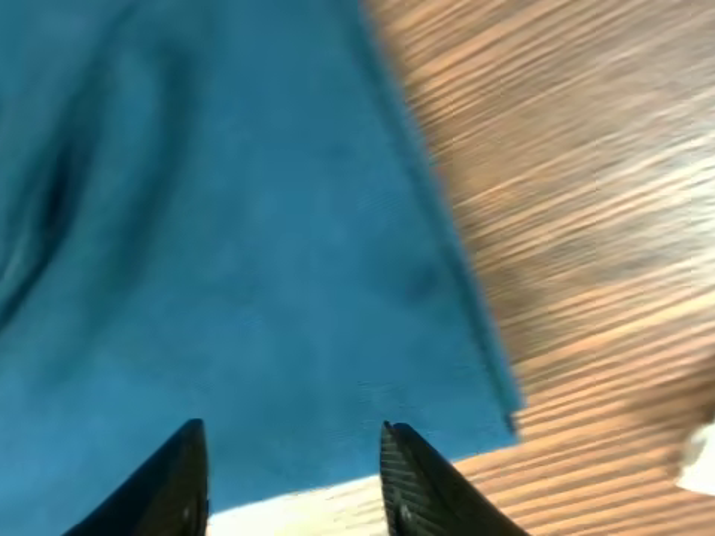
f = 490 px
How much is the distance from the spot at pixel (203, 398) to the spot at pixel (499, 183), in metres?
0.120 m
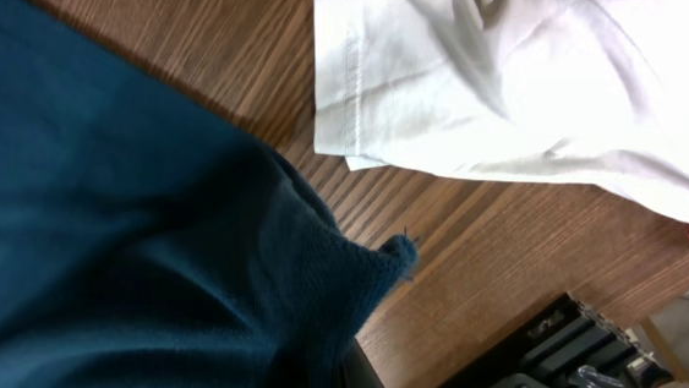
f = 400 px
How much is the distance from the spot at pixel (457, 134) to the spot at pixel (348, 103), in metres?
0.054 m
